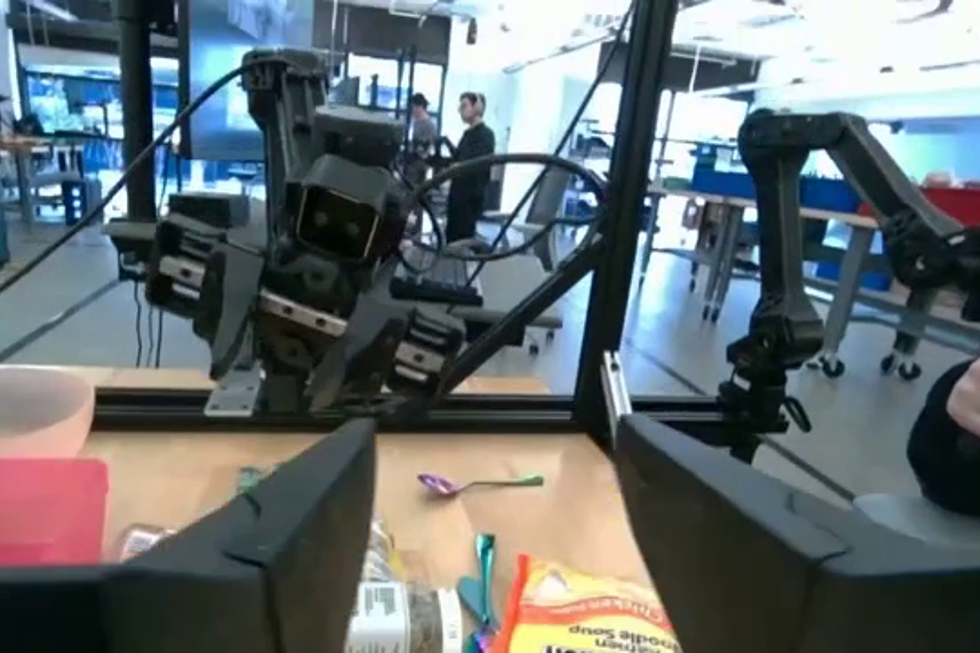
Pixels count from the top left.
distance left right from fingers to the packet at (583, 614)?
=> With respect to the gripper tips, the lateral displacement of the packet at (583, 614) is 3.3 in to the right.
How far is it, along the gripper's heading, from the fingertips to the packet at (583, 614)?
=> Along the tool axis, the packet at (583, 614) sits beyond the tool tip by 7.7 in.
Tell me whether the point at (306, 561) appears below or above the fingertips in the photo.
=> The point at (306, 561) appears below the fingertips in the photo.
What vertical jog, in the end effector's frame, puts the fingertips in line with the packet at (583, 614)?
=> The up/down offset of the packet at (583, 614) from the tool axis, in the tool frame, is 9.6 in down.
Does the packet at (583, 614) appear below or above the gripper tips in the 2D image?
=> In the 2D image, the packet at (583, 614) is below the gripper tips.
